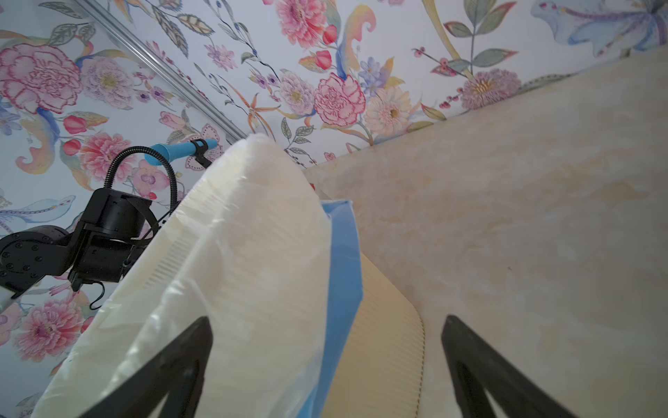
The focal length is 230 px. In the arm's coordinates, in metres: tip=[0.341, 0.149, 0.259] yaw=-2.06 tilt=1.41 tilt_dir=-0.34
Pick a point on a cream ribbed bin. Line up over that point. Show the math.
Cream ribbed bin: pixel (376, 384)
Spot straight below the gripper: below the image
Offset right in the image ≈ -0.073 m
Offset up in the image ≈ 0.026 m
Image right, in the arm's axes = (cos(yaw), sin(yaw)) = (cos(-2.06), sin(-2.06)) = (-0.470, -0.883)
Image up, in the arm's axes = (-sin(yaw), cos(yaw)) = (0.883, -0.470)
Move = offset right × image right + offset up × image up = -0.073 × (-0.470, -0.883) + 0.026 × (0.883, -0.470) = (0.057, 0.052) m
Target = tip + move = (0.341, 0.149) + (0.057, 0.052) = (0.398, 0.201) m
Distance to move = √(0.057² + 0.052²) = 0.077 m
Lined up before moving (within 0.02 m)? 0.077 ≥ 0.02, so no
